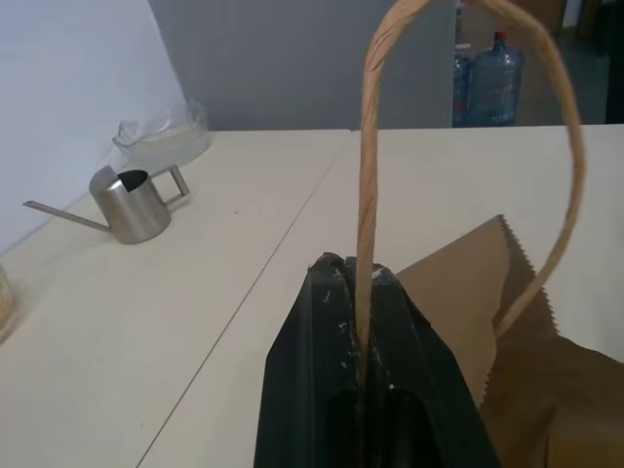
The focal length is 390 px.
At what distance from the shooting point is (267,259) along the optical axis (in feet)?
1.38

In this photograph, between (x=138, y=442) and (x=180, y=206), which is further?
(x=180, y=206)

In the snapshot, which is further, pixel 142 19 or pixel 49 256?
pixel 142 19

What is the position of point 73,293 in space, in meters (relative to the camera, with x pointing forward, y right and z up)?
(0.437, -0.274, -0.066)

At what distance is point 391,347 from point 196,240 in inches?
17.36

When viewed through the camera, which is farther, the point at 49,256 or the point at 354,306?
the point at 49,256

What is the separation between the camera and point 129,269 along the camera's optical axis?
454 millimetres

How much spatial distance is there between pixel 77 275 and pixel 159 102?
41.9cm

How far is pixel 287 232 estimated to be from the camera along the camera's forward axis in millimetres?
452

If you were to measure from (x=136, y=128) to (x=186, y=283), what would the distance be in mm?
423

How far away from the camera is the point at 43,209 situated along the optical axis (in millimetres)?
448

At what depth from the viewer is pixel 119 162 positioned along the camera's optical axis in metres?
0.69

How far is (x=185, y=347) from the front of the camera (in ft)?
1.13

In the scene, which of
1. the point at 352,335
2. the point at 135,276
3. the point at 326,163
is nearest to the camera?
the point at 352,335

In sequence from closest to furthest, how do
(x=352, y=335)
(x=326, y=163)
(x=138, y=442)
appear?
1. (x=352, y=335)
2. (x=138, y=442)
3. (x=326, y=163)

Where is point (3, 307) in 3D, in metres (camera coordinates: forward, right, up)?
(0.409, -0.333, -0.076)

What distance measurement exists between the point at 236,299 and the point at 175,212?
0.22 m

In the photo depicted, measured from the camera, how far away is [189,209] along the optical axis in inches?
21.10

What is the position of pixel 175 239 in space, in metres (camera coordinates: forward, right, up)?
(0.485, -0.172, -0.003)

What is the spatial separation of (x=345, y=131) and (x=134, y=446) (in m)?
0.52

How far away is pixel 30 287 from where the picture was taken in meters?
0.46

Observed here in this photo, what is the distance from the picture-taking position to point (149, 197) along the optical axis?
1.584 feet

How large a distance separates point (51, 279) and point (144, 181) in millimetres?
165
